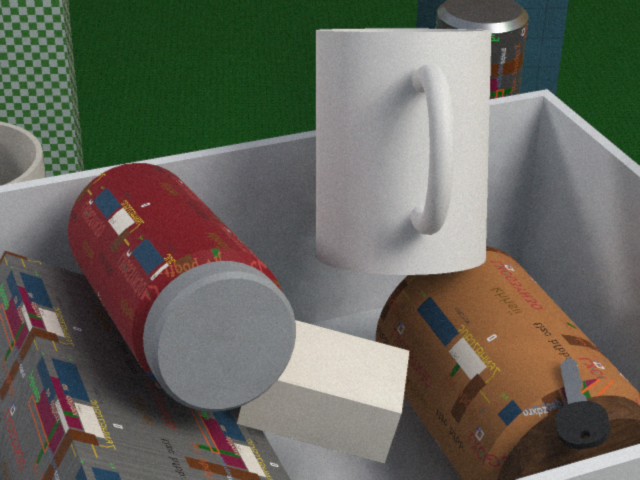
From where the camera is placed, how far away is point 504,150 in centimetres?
68.5

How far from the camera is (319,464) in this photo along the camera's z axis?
0.606 metres

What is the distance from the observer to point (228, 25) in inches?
130.88

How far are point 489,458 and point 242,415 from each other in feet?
0.345

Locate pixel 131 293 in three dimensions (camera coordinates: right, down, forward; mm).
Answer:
(-72, 20, 484)

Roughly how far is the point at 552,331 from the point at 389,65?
5.41 inches

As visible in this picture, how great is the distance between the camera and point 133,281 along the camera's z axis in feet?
1.596

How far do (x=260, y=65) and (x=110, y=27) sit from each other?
44.9cm

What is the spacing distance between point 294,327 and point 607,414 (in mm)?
133

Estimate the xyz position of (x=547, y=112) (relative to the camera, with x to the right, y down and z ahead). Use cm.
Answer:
(12.1, -6.8, 67.5)

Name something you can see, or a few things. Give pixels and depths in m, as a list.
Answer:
- box (335,394): 0.508 m
- mug (394,149): 0.539 m

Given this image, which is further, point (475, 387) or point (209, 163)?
point (209, 163)

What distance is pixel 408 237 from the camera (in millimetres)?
546

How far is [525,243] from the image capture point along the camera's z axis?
2.381ft

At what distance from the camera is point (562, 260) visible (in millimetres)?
690

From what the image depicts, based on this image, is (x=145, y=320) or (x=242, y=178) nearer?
(x=145, y=320)

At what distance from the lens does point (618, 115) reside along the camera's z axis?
294.8 centimetres

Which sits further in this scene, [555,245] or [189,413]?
[555,245]
